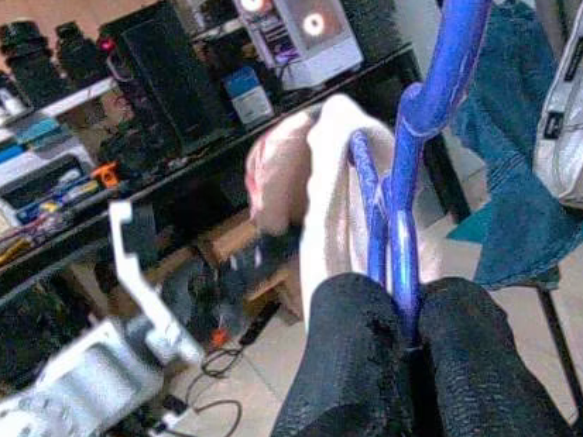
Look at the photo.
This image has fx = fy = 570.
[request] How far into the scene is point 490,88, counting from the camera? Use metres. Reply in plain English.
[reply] The range from the camera to point 490,88 is 0.679 m.
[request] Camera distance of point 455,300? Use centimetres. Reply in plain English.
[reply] Point 455,300 sits 8.3 cm from the camera.
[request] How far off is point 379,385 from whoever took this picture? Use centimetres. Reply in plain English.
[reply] The camera is separated from point 379,385 by 6.6 cm.
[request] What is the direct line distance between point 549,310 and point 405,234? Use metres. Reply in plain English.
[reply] The estimated distance from point 405,234 to point 549,310 is 0.871 m.
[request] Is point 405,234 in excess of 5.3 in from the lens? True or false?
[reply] False.
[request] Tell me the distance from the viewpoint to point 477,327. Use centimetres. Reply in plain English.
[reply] The camera sees point 477,327 at a depth of 7.6 cm.
